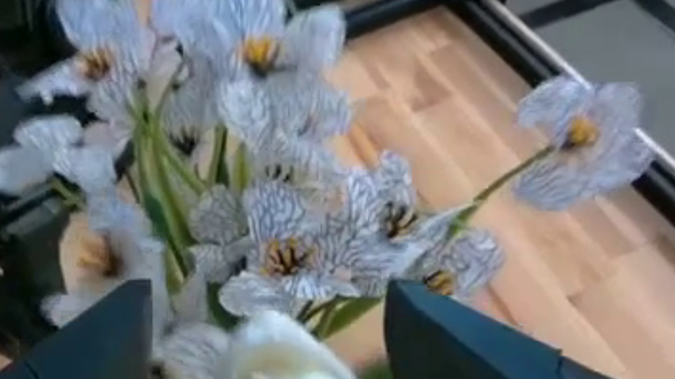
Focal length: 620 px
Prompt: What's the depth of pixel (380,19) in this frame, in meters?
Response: Around 0.582 m.

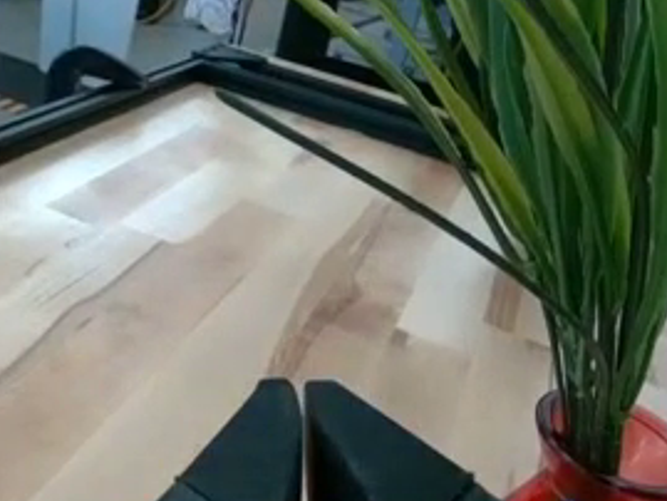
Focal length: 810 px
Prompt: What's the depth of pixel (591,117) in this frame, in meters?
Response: Around 0.156 m.

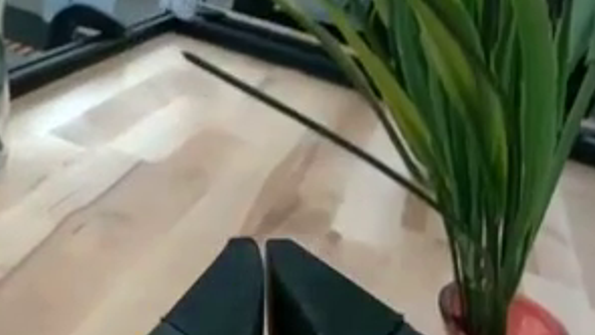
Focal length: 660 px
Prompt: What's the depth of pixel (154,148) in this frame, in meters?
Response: Around 0.494 m.

